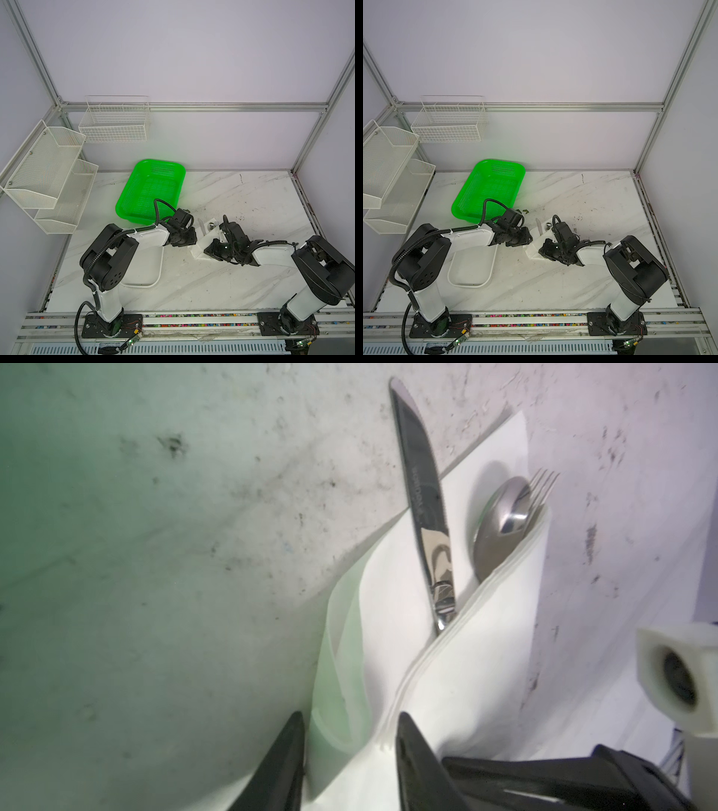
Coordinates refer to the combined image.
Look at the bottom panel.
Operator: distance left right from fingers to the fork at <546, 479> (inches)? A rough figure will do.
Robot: right by 5 inches
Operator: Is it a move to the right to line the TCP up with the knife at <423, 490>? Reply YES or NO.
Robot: YES
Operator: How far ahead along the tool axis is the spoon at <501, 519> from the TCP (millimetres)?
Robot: around 64 millimetres
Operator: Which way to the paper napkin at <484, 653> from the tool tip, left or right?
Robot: right
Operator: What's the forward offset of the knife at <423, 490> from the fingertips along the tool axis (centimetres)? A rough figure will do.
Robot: around 5 centimetres
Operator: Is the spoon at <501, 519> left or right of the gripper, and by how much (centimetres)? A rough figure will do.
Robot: right by 8 centimetres
